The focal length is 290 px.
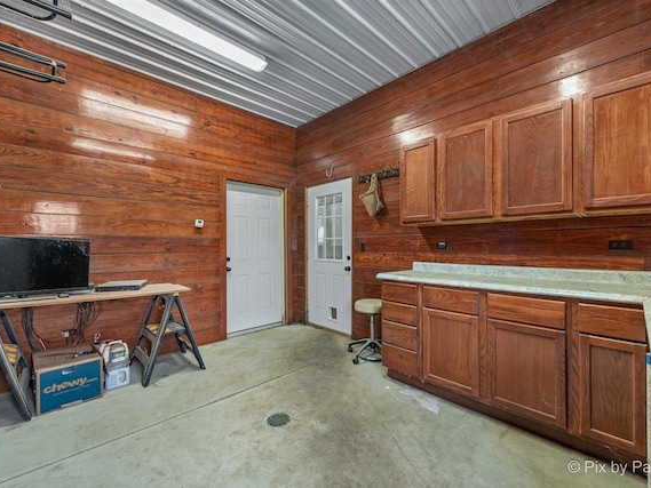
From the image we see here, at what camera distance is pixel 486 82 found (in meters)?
2.62

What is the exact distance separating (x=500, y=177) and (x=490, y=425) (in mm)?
1796

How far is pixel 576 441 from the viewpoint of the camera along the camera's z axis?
5.79ft

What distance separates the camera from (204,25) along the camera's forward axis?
243 cm

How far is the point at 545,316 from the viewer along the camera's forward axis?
1.78 m

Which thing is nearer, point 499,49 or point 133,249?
point 499,49

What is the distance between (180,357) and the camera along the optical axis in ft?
11.0

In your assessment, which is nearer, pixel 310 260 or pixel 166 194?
pixel 166 194

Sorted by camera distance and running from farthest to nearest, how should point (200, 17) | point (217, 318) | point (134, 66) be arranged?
point (217, 318) → point (134, 66) → point (200, 17)

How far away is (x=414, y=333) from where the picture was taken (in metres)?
2.46

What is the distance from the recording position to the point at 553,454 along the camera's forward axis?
68.1 inches

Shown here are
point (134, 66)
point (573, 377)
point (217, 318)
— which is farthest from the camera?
point (217, 318)

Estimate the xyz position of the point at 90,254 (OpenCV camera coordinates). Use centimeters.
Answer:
(-229, 10, 295)

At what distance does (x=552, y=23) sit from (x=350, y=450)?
3.46m

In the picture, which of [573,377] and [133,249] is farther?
[133,249]

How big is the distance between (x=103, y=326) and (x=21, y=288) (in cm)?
82

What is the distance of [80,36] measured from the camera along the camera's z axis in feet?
8.66

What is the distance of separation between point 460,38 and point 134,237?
3778mm

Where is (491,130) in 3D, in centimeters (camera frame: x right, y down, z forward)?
(129, -88, 224)

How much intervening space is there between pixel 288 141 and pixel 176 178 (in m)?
1.81

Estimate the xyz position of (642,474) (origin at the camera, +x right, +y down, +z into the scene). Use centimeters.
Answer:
(173, 126, 155)

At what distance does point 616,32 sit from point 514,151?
1.02m

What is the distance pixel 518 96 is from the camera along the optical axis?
95.6 inches
